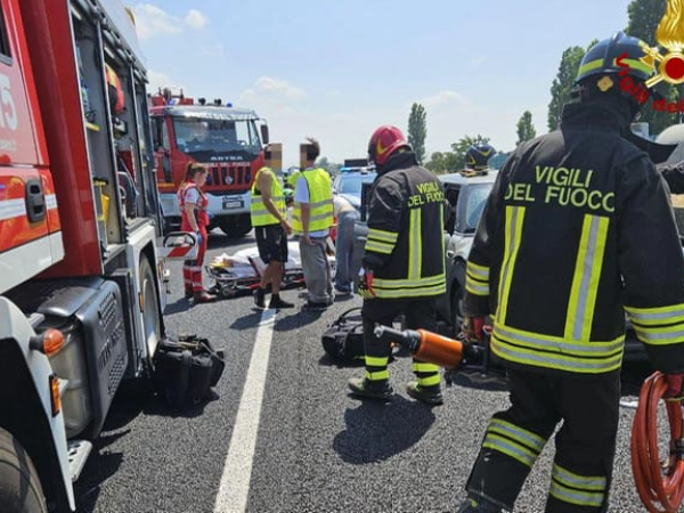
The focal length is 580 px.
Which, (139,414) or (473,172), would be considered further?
(473,172)

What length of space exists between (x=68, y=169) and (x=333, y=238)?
7888mm

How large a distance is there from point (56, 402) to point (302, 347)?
351 centimetres

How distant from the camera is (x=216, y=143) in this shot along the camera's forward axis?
13.4m

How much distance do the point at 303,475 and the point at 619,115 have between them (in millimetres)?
2301

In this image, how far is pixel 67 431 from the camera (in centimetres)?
243

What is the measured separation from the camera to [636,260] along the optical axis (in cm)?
203

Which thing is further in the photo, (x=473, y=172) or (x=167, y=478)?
(x=473, y=172)

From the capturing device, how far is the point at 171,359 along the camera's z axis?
12.9 ft

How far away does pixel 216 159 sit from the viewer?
13279mm

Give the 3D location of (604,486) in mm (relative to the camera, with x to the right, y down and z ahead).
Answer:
(1007, 881, 2221)

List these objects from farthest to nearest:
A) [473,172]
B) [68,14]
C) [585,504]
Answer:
[473,172]
[68,14]
[585,504]

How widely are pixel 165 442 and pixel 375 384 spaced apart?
1447 mm

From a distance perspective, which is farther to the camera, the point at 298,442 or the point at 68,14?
the point at 298,442

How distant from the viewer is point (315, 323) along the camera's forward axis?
6317mm

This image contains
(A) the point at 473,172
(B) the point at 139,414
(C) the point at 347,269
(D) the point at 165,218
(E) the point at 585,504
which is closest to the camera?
(E) the point at 585,504

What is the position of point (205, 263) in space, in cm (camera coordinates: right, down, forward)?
(-249, 14, 1049)

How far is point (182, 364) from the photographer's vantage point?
3.92 metres

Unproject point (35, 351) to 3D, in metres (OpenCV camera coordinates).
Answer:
(-1.01, 0.31, 1.89)

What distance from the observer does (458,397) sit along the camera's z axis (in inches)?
163

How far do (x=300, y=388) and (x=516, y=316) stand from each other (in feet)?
7.99

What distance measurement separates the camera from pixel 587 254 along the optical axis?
7.00 ft

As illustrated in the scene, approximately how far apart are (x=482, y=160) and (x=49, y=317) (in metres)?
5.27
